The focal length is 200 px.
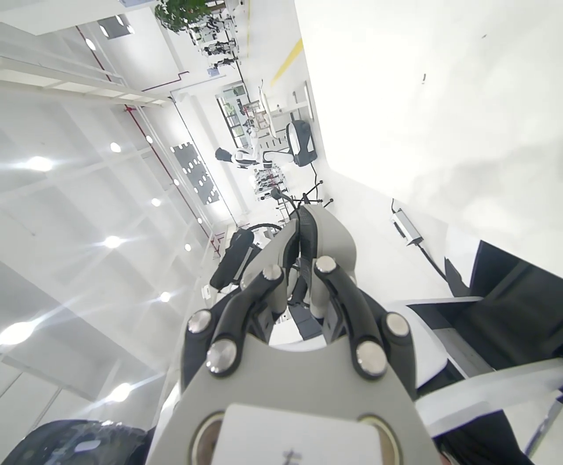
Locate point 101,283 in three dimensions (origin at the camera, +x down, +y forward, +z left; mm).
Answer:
(1282, 3809, 3824)

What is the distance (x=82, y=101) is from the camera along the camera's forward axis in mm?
4793

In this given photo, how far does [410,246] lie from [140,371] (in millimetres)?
5401

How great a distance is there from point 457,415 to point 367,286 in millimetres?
2880

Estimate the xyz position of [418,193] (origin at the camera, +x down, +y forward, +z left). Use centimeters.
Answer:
(-4.1, 34.8, -21.5)

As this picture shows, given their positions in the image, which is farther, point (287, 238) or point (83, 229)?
point (83, 229)

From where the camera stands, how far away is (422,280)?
1.582m

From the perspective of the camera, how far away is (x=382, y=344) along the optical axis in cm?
6.2

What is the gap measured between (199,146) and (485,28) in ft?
25.089

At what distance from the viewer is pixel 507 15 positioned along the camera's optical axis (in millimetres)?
169

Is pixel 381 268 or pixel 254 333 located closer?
pixel 254 333

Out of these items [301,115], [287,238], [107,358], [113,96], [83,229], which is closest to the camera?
[287,238]

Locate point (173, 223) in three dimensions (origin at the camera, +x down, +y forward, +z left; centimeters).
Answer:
(19.5, 608.1, 390.6)

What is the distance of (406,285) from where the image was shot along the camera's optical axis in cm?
186.8

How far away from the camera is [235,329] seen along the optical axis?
0.064 m

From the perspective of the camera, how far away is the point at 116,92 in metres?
5.024

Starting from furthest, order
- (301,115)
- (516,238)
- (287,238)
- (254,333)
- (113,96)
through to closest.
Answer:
(113,96), (301,115), (516,238), (287,238), (254,333)

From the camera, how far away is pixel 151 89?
583.4 centimetres

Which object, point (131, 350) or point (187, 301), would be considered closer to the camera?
point (131, 350)

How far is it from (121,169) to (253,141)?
4679 millimetres

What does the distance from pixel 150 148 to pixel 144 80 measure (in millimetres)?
1886

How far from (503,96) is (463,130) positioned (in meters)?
0.049

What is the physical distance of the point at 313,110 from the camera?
2603 mm
